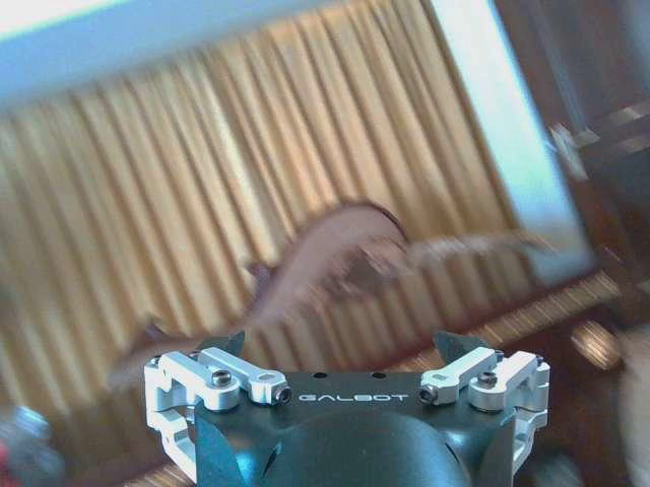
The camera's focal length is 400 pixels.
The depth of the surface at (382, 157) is 266cm.
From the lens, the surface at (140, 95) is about 249cm away.
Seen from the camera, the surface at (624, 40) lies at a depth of 173cm.
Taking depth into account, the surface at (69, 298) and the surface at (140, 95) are 134cm apart.
